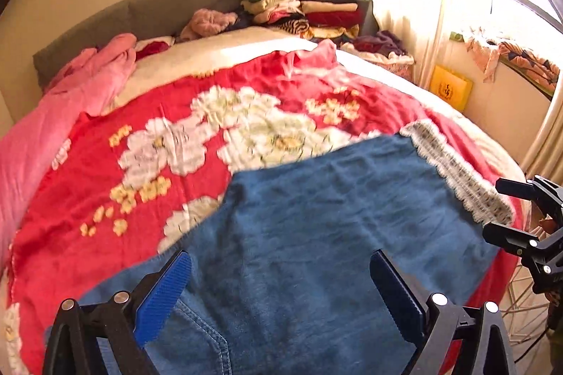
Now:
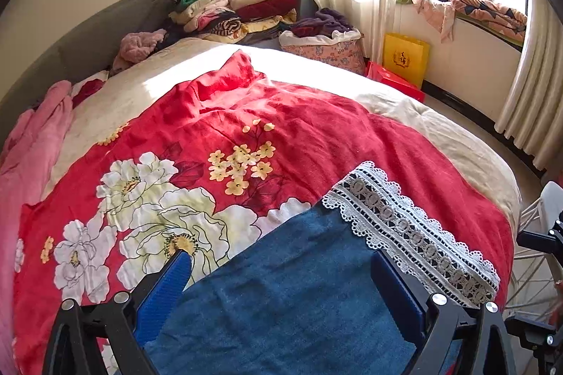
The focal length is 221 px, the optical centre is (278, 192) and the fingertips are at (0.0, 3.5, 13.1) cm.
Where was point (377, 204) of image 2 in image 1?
[432, 142]
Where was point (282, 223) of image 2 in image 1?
[372, 138]
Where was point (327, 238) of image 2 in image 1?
[404, 150]
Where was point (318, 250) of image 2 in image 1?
[399, 155]
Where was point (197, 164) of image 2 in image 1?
[296, 103]
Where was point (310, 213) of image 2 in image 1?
[392, 136]
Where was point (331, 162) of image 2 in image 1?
[401, 119]
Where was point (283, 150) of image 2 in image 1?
[366, 108]
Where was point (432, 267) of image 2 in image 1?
[468, 187]
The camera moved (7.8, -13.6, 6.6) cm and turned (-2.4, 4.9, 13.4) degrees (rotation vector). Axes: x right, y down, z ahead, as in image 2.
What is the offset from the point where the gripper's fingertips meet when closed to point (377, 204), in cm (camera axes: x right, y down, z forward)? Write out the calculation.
Match in image 1: (432, 142)
Lens distortion: too large to triangulate
Estimated depth ≈ 19.0 cm
Right of the camera ≈ 9.2 cm
Down from the camera ≈ 1.1 cm
From the fingertips = (right, down, depth) − fingertips = (9.2, 1.1, 19.0) − (0.0, 3.5, 13.1) = (9.2, -2.4, 5.9) cm
Would the fingertips close on that exact spot? no
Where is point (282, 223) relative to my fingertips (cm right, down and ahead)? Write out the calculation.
Match in image 1: (372, 138)
Lens distortion: small
Without the rotation = (372, 138) rotated by (2.4, -4.9, -13.4) degrees = (336, 112)
Shift in y = 112 − 223 = -111 px
Pixels from centre = 112 − 192 = -80 px
Depth = (focal length × move down − pixels from centre × move ahead) / shift = (221 × (-13.6) − (-80) × 6.6) / (-111) = (-3005.6 − (-528)) / (-111) = -2477.6 / (-111) = 22.3 cm
Right of the camera = (x − centre x) × depth / focal length = (282 − 278) × 22.3 / 221 = 0.4 cm
Down from the camera = (y − centre y) × depth / focal length = (223 − 192) × 22.3 / 221 = 3.1 cm
From the fingertips = (right, down, depth) − fingertips = (0.4, 3.1, 22.3) − (0.0, 3.5, 13.1) = (0.4, -0.4, 9.2) cm
Would the fingertips close on that exact spot? no
